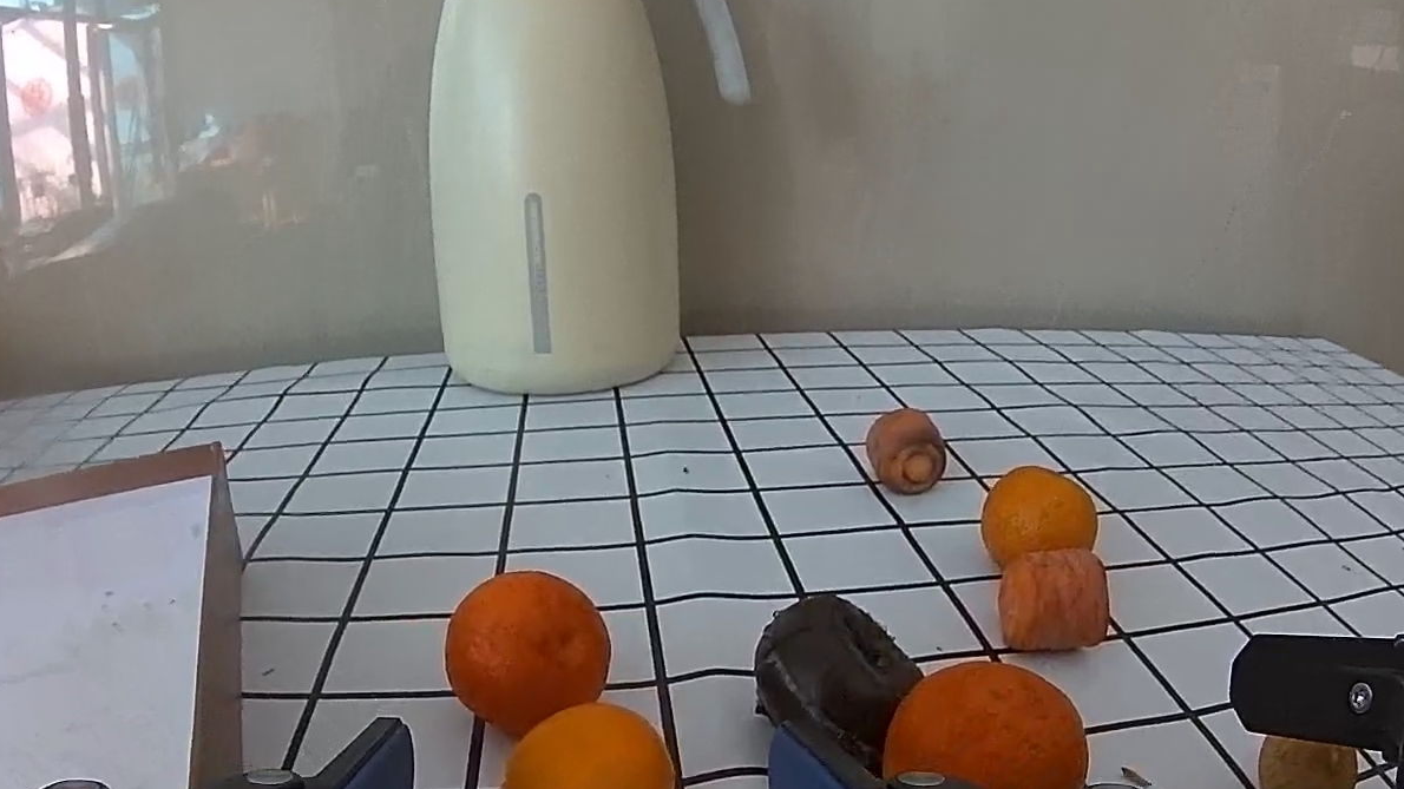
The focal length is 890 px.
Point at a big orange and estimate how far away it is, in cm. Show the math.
Location: (530, 649)
Edges: (449, 683), (598, 612)
Span in pixels = √((598 - 449)² + (683 - 612)²) = 165 px
Actual span ≈ 3.9 cm
Distance = focal length × actual span / span in pixels = 890 × 3.9 / 165 = 21.0 cm
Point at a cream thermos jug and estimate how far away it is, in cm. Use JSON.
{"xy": [549, 122], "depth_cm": 39.6}
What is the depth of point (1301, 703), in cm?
12.1
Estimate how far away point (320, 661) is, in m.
0.248
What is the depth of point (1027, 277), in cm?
55.9
